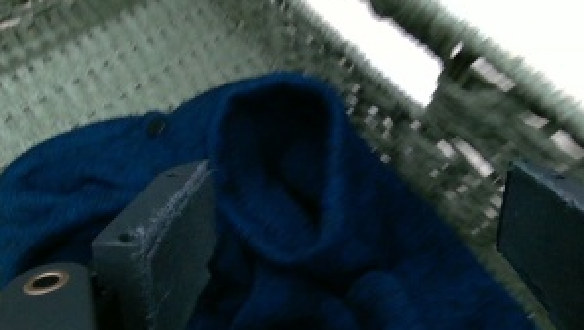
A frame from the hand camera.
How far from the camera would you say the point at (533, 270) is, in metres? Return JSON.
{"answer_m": 0.086}

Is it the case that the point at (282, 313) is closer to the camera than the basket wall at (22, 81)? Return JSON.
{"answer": true}

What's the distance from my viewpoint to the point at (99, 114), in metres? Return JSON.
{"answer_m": 0.243}

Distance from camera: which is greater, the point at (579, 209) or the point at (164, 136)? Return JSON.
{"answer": "point at (164, 136)"}

